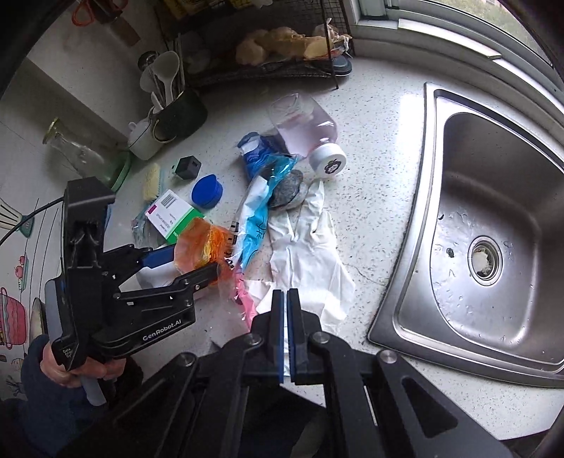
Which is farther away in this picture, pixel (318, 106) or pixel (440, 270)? Pixel (318, 106)
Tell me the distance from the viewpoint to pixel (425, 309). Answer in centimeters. About 16.4 cm
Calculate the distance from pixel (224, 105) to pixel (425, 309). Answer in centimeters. About 45.6 cm
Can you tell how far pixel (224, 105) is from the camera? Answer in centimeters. About 35.1 cm
